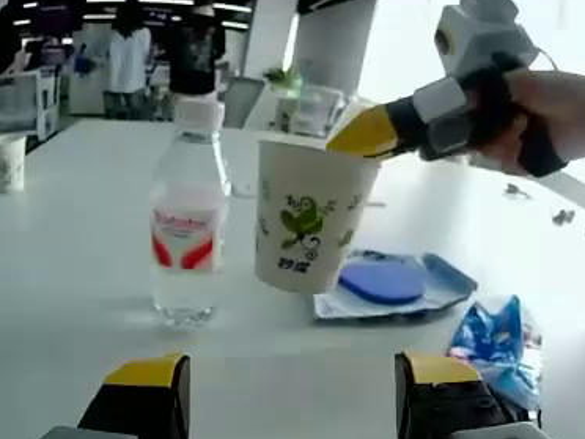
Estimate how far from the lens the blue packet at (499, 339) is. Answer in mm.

275

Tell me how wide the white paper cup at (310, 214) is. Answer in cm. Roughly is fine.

6

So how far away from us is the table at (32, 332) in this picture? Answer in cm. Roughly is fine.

20

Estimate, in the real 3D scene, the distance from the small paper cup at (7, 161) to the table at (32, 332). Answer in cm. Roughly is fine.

33

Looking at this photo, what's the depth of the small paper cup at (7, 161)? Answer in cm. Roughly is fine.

38

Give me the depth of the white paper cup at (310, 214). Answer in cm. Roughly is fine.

18

